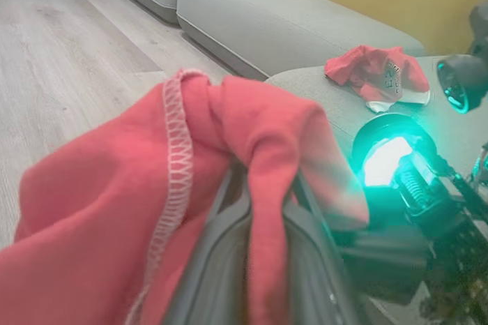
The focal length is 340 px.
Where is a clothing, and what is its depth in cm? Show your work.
Pixel: (380, 72)
Edges: (340, 84), (421, 69)
Size in pixels = √((421 − 340)² + (84 − 69)²) = 82 px
Physical size ≈ 15.6 cm
Distance = focal length × physical size ÷ size in pixels = 340 × 15.6 ÷ 82 = 64.7 cm
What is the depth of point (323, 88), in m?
0.692
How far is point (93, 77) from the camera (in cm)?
129.4
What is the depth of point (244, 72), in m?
1.474
